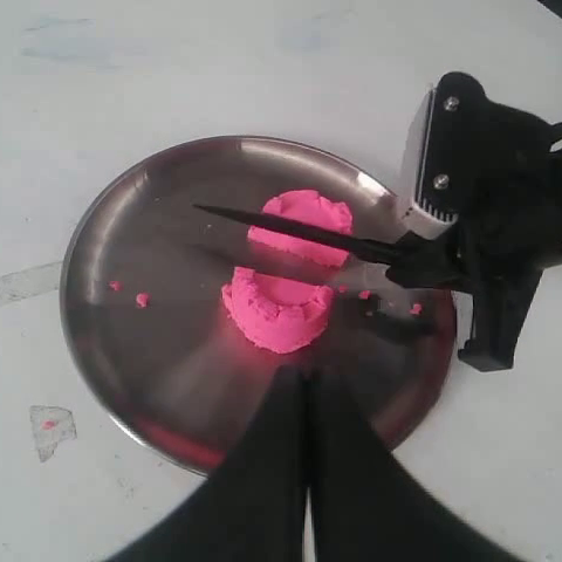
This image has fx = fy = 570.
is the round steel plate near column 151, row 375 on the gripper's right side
No
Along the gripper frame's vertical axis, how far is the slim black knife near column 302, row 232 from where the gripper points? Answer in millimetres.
The up/down move of the end effector in its own frame that lines it up with the slim black knife near column 302, row 232 is 35 millimetres down.
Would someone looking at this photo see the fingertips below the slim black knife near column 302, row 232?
Yes.
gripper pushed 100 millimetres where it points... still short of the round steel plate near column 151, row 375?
Yes
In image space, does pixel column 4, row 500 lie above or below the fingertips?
In the camera image, pixel column 4, row 500 is below the fingertips.
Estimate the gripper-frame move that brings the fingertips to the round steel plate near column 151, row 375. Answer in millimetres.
Move 90 millimetres to the left, 114 millimetres down and 194 millimetres forward.
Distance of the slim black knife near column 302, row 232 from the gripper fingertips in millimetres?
My estimate: 225 millimetres.
